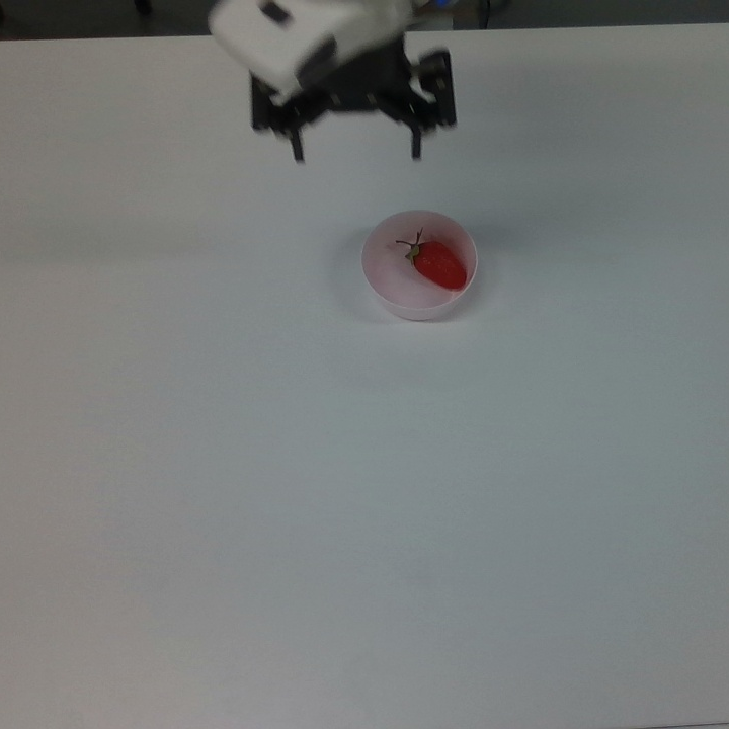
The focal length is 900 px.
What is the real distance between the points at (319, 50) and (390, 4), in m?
0.05
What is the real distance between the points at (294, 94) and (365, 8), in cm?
16.1
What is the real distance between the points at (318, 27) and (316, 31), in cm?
0.3
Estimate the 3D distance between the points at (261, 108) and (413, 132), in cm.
11.5
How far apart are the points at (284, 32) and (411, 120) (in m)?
0.17
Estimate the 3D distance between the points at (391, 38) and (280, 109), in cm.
13.6
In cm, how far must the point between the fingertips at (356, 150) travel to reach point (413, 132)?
5.8
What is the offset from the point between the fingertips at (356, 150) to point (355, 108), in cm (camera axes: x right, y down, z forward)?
0.7, -1.4, -6.6
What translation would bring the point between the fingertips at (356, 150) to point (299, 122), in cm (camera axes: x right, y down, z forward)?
-3.5, -0.7, -5.9
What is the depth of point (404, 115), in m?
0.66
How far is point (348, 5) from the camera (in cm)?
51.3
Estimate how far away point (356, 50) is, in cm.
56.3
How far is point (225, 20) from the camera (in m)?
0.52
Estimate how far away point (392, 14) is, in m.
0.54
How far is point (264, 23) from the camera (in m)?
0.52
